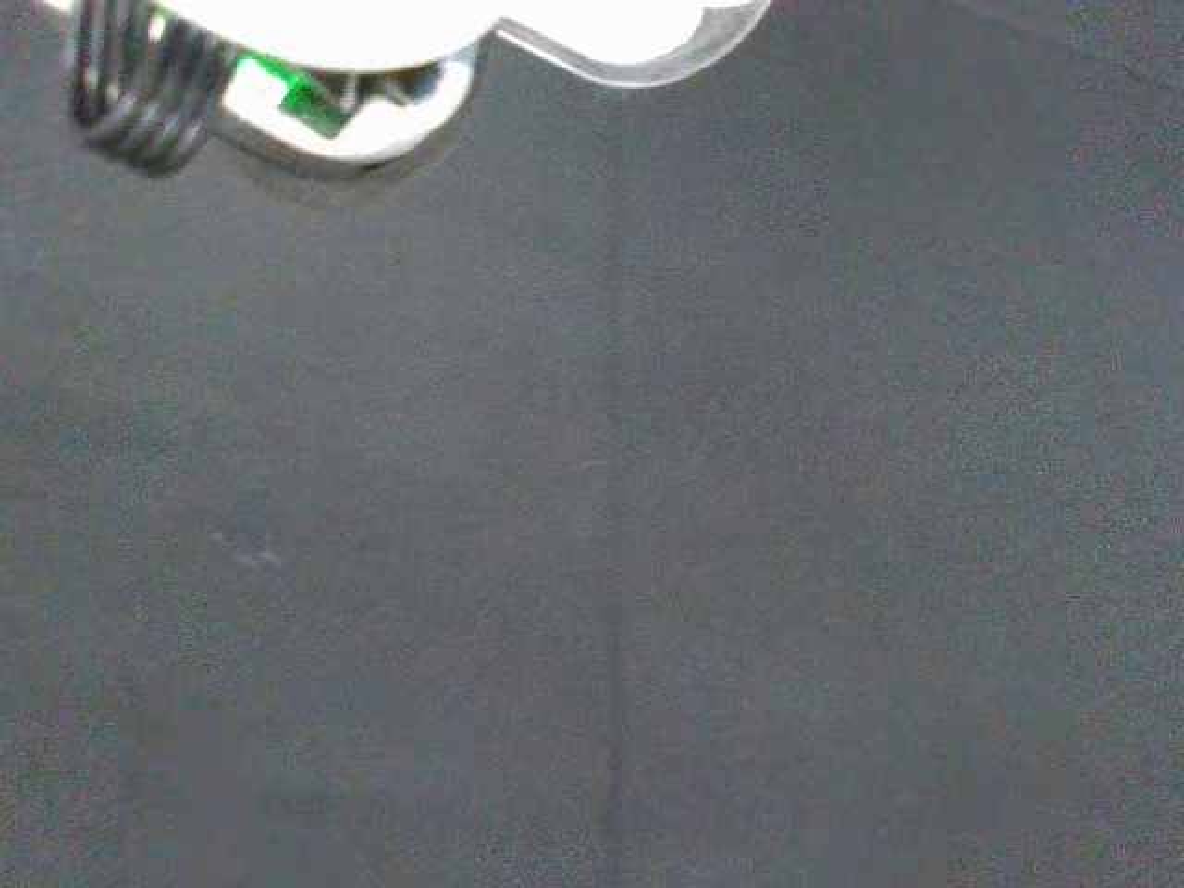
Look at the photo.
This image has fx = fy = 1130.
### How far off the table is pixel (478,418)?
0.0 cm

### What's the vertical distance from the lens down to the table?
28.9 cm

